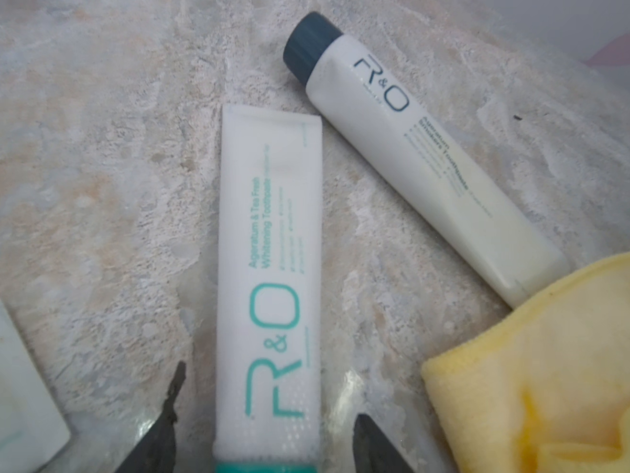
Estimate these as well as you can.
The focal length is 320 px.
If this photo were rotated a full 360 degrees, would the white toothpaste tube at x=268, y=277 end up to the left or right of the dark-capped white tube at x=428, y=152?
a. right
b. left

b.

Assuming the lens faces south, is the white toothpaste tube at x=268, y=277 west or east of the dark-capped white tube at x=428, y=152?
a. east
b. west

a.

